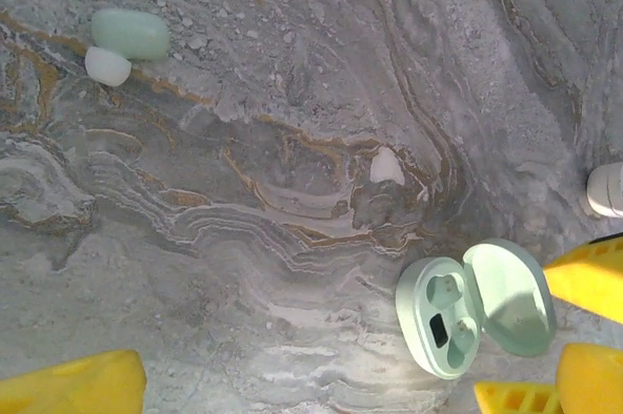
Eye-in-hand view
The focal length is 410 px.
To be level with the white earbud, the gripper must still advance 58 mm.
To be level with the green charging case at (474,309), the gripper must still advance 96 mm.
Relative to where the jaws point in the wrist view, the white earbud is 59 mm up.
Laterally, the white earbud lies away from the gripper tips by 71 mm to the left.
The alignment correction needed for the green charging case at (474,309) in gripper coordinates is 63 mm to the right and 60 mm down.
